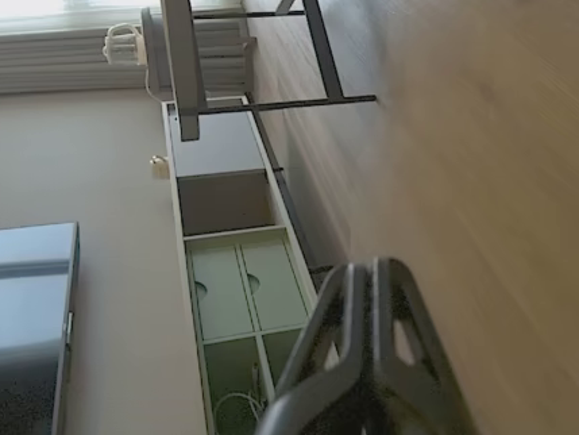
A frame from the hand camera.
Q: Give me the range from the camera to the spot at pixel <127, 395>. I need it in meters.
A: ~2.11 m
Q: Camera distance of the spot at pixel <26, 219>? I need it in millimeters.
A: ~2812 mm
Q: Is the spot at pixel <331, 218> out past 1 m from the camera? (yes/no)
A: yes
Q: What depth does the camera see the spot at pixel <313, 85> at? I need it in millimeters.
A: ~2188 mm
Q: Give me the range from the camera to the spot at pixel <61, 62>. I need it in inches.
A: ~142 in
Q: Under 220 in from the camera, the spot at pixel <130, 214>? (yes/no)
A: yes
